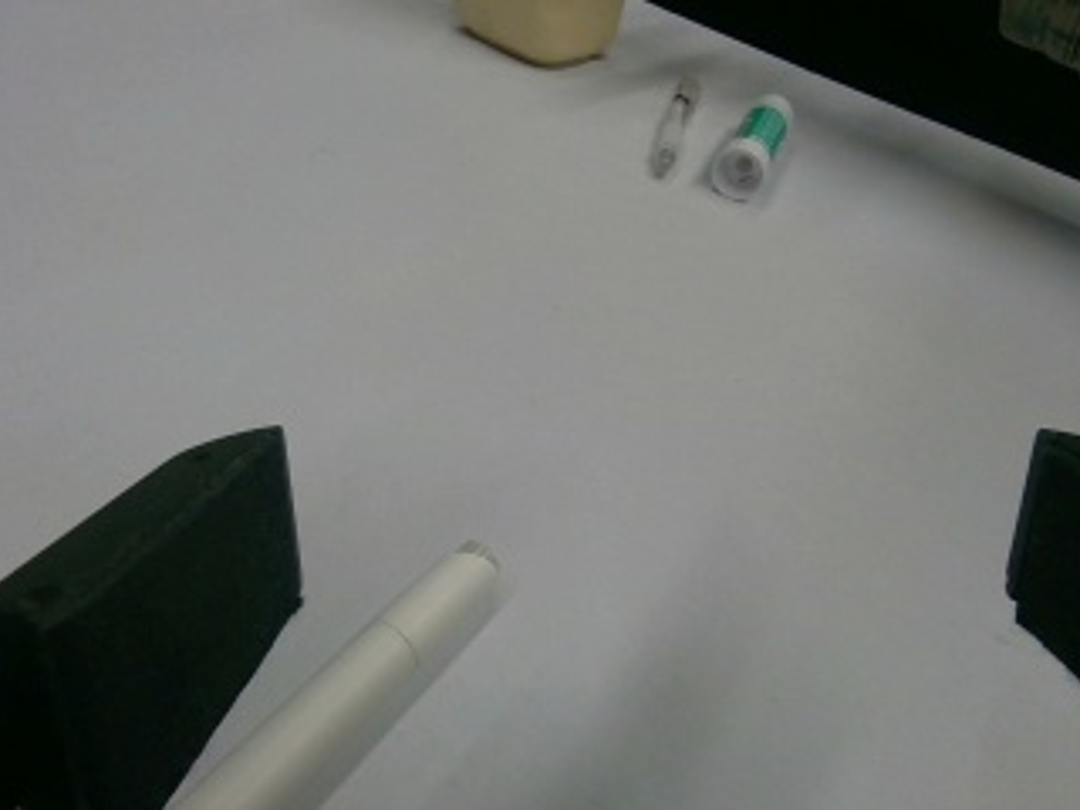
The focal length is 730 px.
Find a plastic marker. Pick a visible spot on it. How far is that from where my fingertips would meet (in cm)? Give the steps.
Where the fingertips would meet: at (653, 447), depth ≈ 11.2 cm
Plastic marker: at (362, 686), depth ≈ 14.1 cm
Ahead = object depth - fingertip depth = 14.1 - 11.2 = 2.9 cm
Right of the fingertips ≈ -5.4 cm
Down from the fingertips ≈ 4.8 cm
Distance = √(ahead² + right² + down²) = √(2.9² + (-5.4)² + 4.8²) = 7.8 cm
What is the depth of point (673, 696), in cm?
15.6
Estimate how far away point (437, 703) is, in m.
0.14
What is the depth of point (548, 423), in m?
0.21
